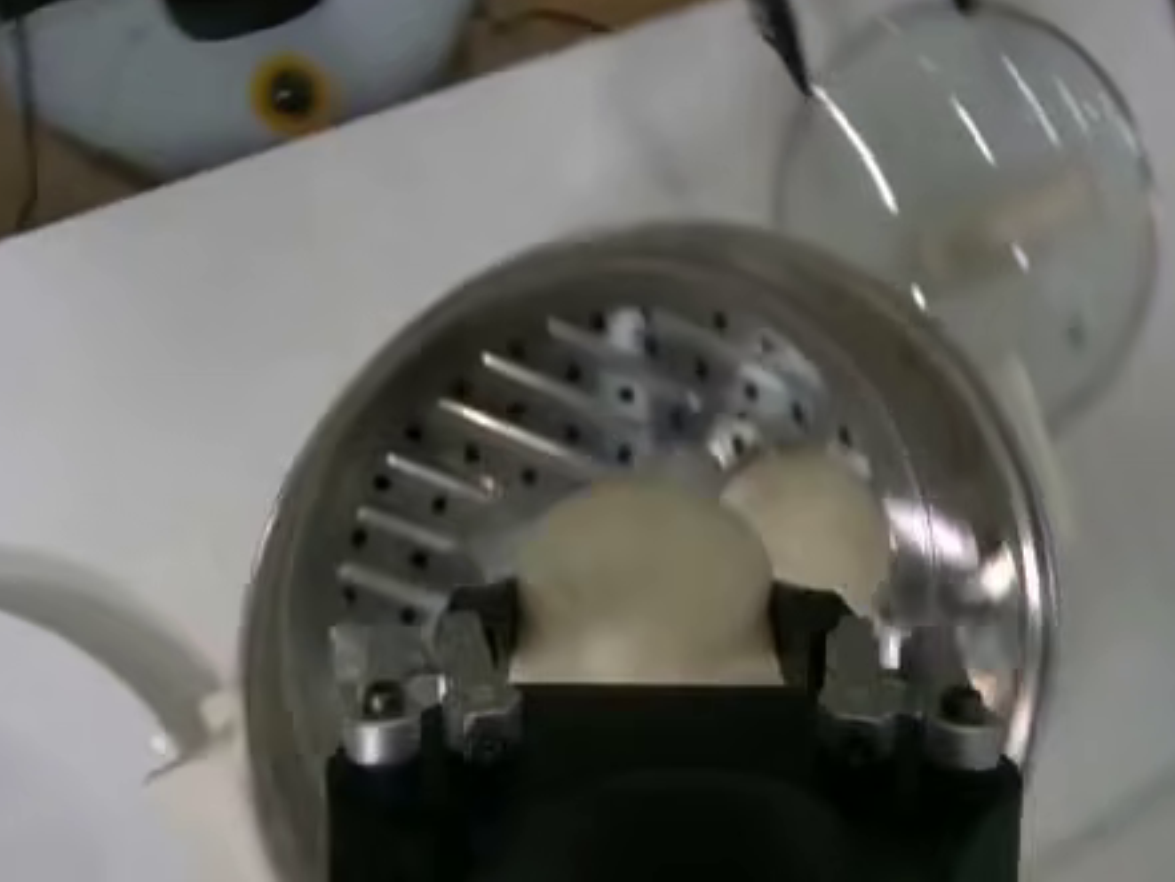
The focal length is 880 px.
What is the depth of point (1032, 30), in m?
0.57
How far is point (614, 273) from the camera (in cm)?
33.2
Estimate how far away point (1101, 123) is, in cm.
57.8
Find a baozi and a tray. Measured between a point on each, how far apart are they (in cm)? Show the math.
Baozi: at (827, 512), depth ≈ 35.1 cm
Tray: at (512, 438), depth ≈ 34.6 cm
Offset in the image plane ≈ 13.0 cm
Depth offset = 35.1 - 34.6 = 0.5 cm
Distance = √(offset in the image plane² + depth offset²) = √(13.0² + 0.5²) = 13.0 cm
